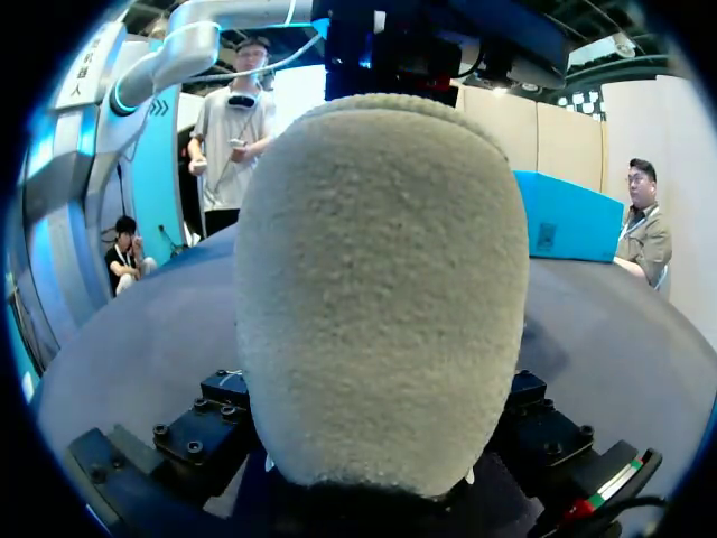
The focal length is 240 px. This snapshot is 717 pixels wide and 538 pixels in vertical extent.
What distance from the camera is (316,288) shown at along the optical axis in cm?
4.4

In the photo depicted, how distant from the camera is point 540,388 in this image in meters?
0.06

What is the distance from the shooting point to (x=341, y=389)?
0.138 ft

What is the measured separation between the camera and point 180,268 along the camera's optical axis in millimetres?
284

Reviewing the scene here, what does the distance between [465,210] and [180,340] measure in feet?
0.72

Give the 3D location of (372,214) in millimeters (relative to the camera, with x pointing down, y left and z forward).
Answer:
(-11, 0, 42)

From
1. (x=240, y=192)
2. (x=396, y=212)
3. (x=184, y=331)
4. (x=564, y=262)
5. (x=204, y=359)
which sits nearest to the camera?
(x=396, y=212)

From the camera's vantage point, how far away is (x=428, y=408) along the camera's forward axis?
0.140 feet

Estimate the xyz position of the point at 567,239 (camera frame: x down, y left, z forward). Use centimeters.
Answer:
(-6.5, -34.5, 31.5)

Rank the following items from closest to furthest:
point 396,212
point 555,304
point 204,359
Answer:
1. point 396,212
2. point 204,359
3. point 555,304

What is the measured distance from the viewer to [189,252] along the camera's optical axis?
353 mm

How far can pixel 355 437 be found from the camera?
1.60 inches

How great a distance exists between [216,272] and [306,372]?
304 mm

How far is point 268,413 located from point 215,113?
49.75 inches

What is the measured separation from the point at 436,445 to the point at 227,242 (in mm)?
480

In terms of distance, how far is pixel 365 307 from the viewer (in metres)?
0.04

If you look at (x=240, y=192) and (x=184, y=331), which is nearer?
(x=184, y=331)

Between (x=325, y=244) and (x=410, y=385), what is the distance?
3.2 centimetres

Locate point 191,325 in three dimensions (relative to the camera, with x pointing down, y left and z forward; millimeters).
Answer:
(46, 169, 166)

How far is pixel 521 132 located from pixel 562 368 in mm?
2541

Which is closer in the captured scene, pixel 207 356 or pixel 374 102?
pixel 374 102

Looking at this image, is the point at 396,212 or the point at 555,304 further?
the point at 555,304

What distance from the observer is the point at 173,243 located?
1.85 meters
